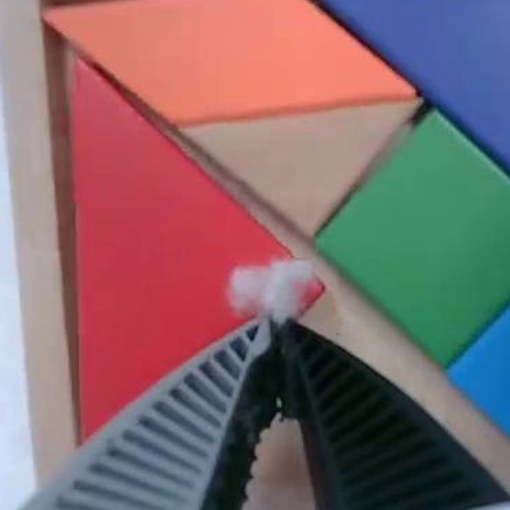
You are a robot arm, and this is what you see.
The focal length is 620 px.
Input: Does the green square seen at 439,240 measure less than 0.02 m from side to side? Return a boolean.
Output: false
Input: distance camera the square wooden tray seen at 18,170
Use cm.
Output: Roughly 13.5 cm from the viewpoint.
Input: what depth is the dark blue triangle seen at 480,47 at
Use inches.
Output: It's 4.5 in away.
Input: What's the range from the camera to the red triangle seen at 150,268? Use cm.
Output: About 12.8 cm.
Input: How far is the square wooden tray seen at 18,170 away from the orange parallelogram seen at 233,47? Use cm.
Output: Just about 5.5 cm.
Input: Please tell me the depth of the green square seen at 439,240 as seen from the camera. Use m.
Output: Estimated at 0.121 m.
